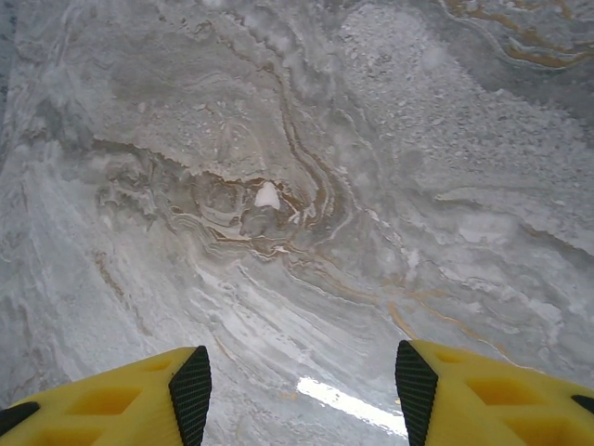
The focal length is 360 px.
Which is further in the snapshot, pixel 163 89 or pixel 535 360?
pixel 163 89

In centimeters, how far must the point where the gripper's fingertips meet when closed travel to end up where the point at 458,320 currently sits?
11.1

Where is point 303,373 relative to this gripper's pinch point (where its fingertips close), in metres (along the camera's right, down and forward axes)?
(0.002, 0.056, 0.126)

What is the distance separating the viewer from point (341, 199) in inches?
8.40

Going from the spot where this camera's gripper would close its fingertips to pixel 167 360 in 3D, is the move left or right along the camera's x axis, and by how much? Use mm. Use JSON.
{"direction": "left", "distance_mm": 31}

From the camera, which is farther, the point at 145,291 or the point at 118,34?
the point at 118,34

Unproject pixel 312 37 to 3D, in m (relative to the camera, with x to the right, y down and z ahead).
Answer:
(0.009, -0.120, 0.233)

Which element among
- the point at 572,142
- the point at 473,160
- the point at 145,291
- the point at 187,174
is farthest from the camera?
the point at 145,291

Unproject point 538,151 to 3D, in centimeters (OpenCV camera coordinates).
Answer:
(10.7, -3.2, 16.0)

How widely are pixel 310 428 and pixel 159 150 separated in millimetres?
247

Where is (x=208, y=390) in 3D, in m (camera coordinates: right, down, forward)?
(-0.023, 0.044, 0.094)

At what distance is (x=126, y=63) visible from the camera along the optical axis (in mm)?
357

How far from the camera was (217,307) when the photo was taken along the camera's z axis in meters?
0.263

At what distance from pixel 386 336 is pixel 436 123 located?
4.51 inches

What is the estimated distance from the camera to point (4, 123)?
53.6 centimetres

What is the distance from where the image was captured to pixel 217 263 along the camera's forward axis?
266mm

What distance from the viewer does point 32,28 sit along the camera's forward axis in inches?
19.67

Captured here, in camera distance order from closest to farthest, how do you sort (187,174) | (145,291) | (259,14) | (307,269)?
(307,269), (259,14), (187,174), (145,291)

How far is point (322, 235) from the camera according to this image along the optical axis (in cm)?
21.8

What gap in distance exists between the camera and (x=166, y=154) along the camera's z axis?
30.9cm

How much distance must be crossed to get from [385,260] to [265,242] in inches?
3.29

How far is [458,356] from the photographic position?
0.259 feet

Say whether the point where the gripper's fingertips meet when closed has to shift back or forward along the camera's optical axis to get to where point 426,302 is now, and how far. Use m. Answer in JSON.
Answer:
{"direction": "forward", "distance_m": 0.089}

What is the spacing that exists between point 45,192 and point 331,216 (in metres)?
0.399

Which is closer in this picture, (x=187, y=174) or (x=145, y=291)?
(x=187, y=174)

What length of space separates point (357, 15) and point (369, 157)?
0.088 meters

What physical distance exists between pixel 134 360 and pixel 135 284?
0.216ft
